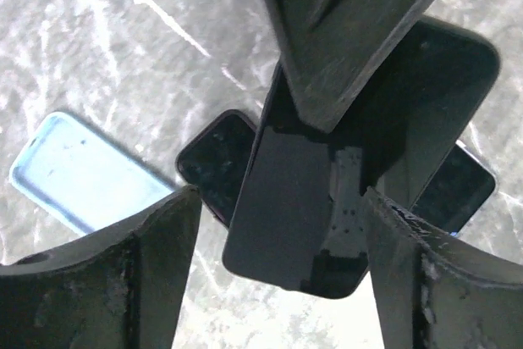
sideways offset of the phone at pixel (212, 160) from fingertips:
6.4cm to the left.
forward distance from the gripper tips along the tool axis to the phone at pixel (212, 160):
10.5cm.
